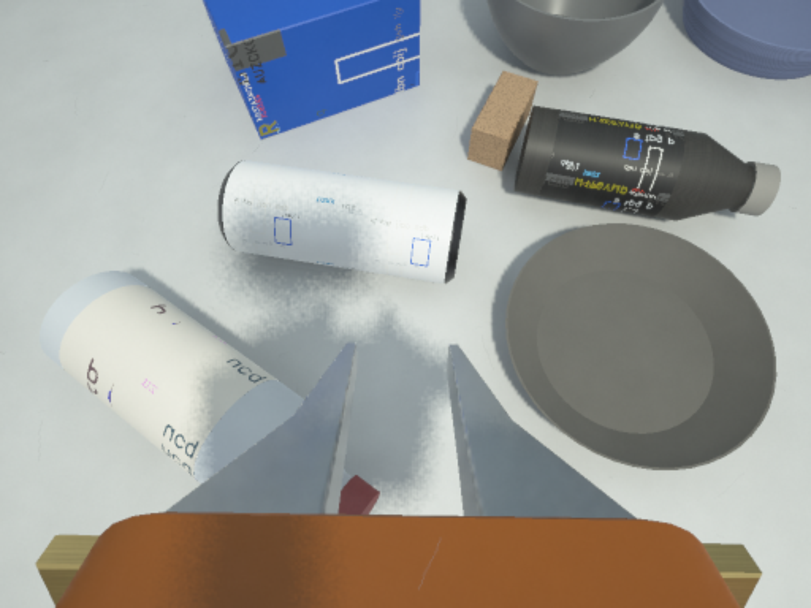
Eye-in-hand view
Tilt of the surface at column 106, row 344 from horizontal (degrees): 11
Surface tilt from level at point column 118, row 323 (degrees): 9
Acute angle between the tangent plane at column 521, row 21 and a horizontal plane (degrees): 83
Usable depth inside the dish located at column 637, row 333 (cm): 1.9
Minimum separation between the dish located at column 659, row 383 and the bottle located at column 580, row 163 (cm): 1.3
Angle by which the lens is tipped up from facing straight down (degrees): 25
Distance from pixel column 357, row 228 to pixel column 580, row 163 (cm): 13.3
